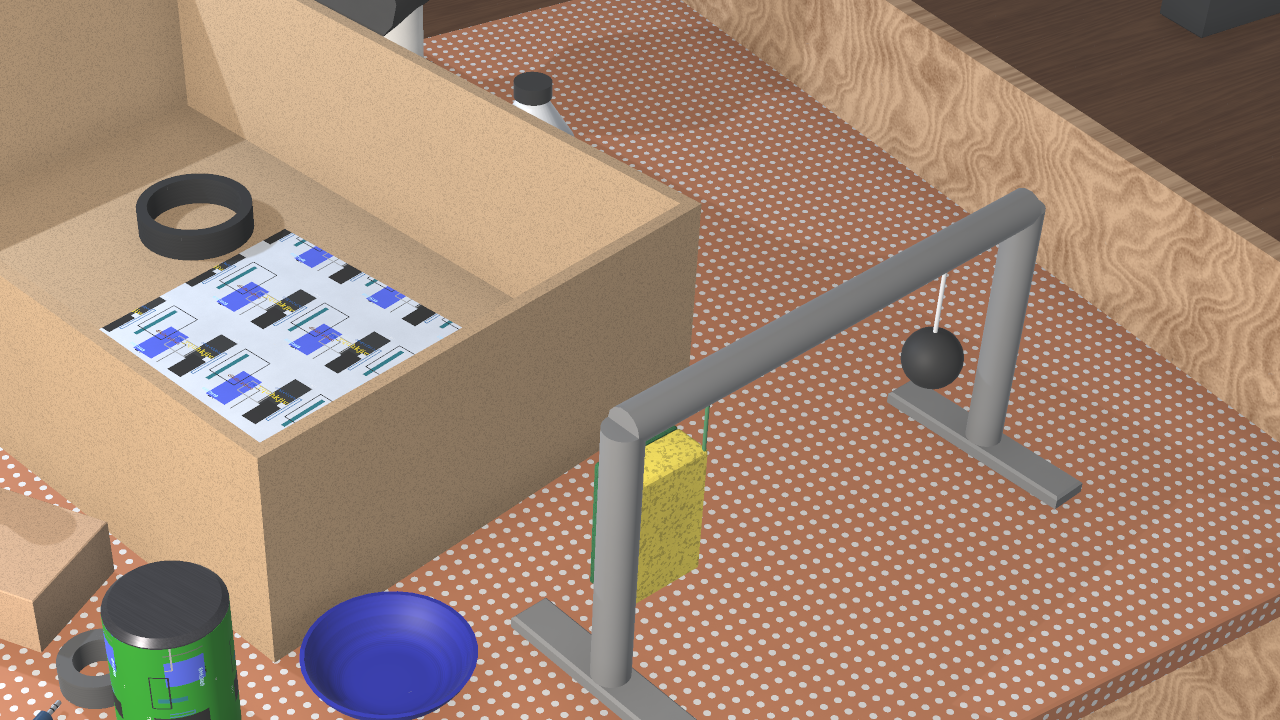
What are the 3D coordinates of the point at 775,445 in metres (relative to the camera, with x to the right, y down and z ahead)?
(0.099, 0.063, 1.535)

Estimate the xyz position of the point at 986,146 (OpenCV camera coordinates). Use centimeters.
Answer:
(29.0, -17.9, 175.1)

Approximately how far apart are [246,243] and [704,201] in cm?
38.9

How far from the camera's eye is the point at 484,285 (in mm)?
1675

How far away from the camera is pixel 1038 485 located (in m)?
1.50

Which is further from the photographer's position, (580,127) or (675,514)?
(580,127)

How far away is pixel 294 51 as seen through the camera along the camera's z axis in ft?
5.66

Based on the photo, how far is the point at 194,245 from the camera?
1.68 meters

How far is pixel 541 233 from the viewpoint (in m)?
1.60

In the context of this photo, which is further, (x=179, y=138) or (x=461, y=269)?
(x=179, y=138)

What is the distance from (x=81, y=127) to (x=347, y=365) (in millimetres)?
392

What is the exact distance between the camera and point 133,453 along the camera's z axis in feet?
4.42

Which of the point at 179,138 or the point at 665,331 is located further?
the point at 179,138

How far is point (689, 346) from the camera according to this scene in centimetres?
155.3

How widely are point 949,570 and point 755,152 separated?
1.803ft

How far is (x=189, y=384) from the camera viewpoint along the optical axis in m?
1.56

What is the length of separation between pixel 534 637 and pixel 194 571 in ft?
0.76

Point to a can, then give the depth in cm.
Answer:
(171,644), 119.8 cm
